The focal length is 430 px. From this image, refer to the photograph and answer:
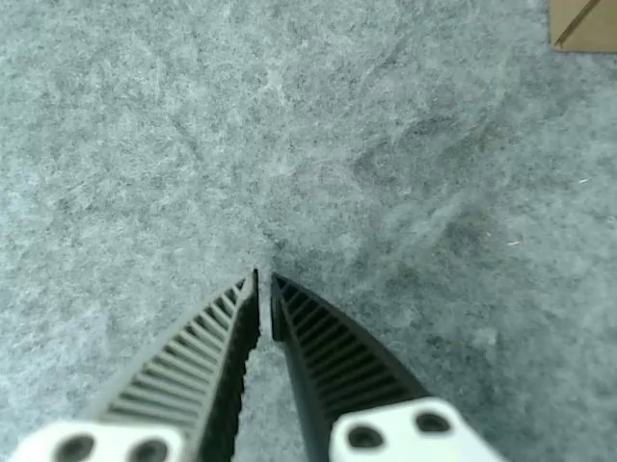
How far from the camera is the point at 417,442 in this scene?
7.4 cm

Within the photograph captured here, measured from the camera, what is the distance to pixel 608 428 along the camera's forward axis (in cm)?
13.7

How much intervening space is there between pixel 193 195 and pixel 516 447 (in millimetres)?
139

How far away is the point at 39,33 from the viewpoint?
178 mm

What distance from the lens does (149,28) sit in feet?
0.572

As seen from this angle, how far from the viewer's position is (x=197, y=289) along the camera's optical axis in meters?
0.157

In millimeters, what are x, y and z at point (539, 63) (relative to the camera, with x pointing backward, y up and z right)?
(-161, 63, 85)

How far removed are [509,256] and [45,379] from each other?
169 millimetres

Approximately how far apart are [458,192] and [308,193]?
5.4 cm

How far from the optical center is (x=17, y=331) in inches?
6.26

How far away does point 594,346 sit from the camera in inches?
5.69

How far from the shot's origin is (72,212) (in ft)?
0.540

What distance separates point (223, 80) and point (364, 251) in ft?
0.281

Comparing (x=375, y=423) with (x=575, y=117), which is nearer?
(x=375, y=423)

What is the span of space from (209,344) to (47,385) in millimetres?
92

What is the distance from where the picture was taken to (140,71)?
172 millimetres

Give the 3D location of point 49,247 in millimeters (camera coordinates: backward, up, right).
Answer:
(-163, -5, -97)

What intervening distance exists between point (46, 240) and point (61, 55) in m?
0.075

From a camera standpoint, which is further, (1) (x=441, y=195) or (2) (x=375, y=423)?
(1) (x=441, y=195)

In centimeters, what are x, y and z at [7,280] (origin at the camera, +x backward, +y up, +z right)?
(-16.2, -1.7, -11.2)
